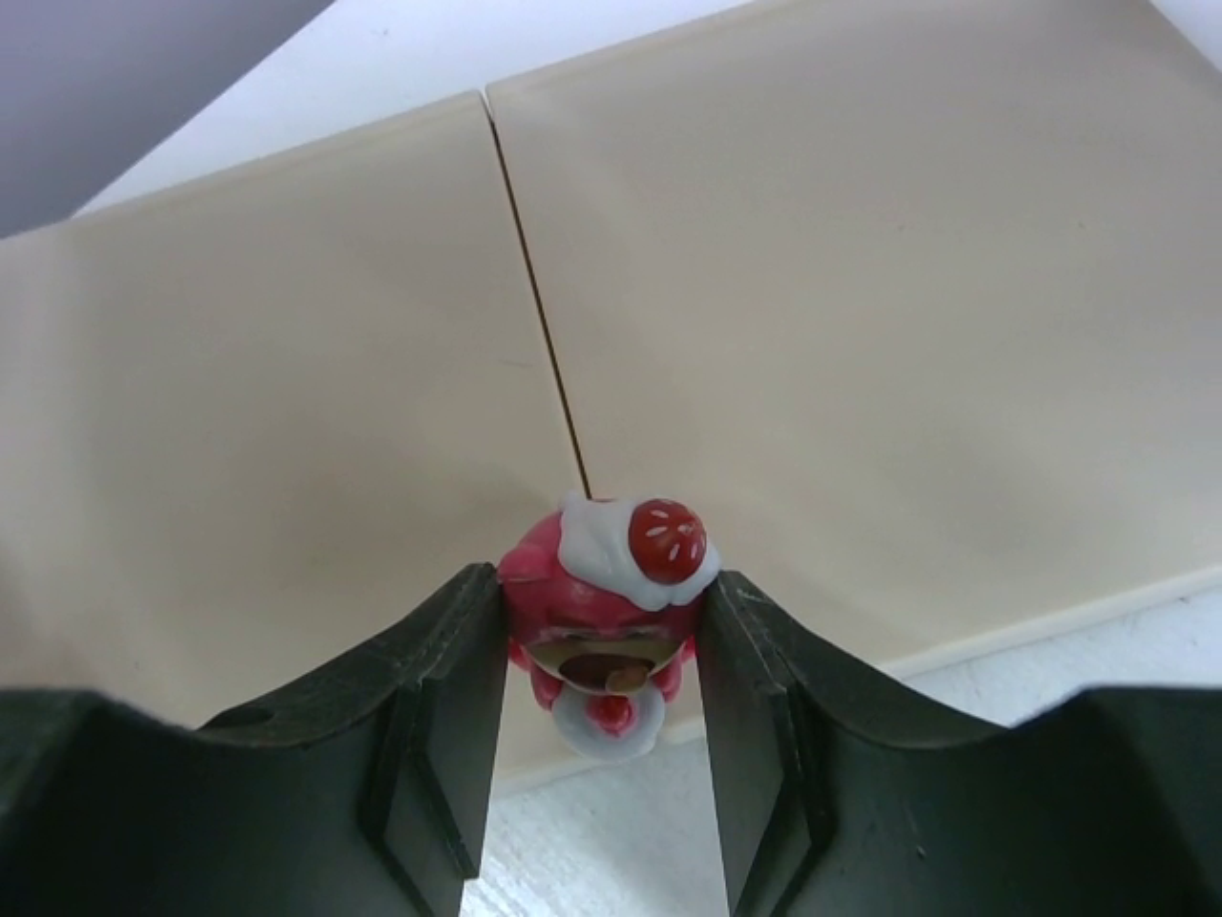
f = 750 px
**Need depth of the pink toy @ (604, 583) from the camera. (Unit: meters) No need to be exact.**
Somewhere near 0.12 m.

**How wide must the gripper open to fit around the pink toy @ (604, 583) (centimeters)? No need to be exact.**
Approximately 4 cm.

